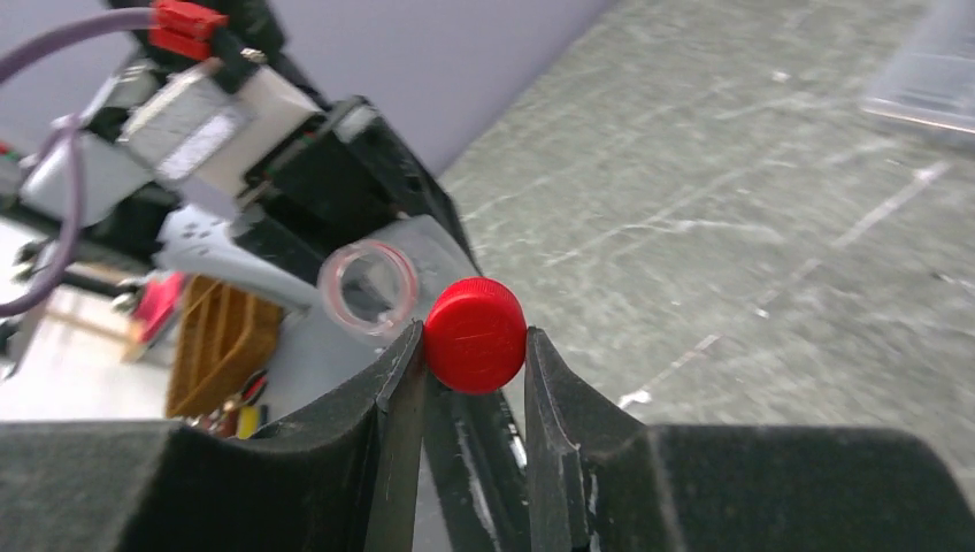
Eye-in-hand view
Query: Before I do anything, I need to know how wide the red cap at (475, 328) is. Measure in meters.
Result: Around 0.028 m, I'd say.
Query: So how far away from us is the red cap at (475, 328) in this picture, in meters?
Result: It's roughly 0.137 m from the lens.
